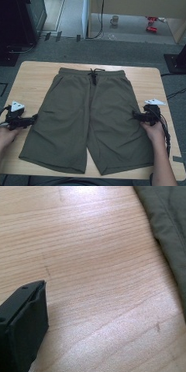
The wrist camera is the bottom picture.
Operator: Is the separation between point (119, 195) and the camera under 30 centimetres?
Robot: yes
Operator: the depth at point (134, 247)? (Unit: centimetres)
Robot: about 13.0 centimetres
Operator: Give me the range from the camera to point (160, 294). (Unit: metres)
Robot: about 0.113 metres
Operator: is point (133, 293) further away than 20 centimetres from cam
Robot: no
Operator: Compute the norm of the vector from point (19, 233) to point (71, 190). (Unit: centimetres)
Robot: about 5.1 centimetres
